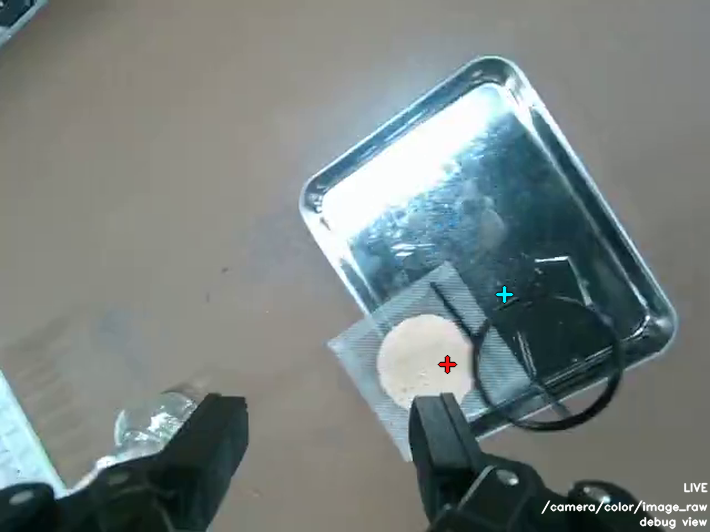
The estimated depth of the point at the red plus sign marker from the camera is 36 cm.
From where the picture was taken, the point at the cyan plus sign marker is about 36 cm away.
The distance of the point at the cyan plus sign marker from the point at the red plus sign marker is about 8 cm.
